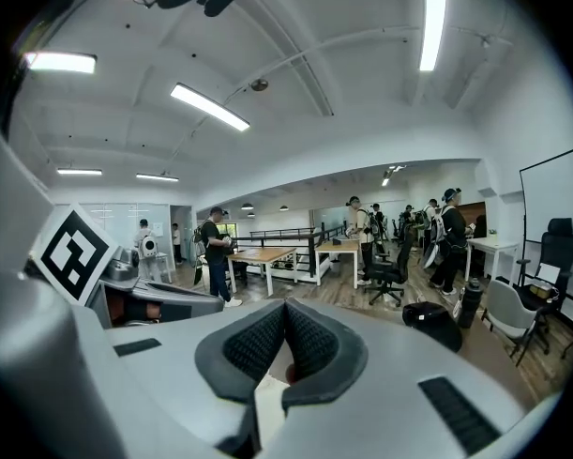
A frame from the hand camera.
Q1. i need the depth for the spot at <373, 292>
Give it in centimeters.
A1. 200

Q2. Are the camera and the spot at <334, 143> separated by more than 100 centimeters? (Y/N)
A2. Y

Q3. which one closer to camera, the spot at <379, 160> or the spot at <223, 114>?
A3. spot at <223, 114>

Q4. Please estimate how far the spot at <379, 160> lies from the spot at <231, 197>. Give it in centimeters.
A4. 361

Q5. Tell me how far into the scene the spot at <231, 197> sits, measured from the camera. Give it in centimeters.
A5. 377

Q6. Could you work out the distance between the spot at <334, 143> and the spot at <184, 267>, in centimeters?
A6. 581

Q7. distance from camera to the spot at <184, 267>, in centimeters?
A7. 432

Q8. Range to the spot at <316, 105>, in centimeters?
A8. 205

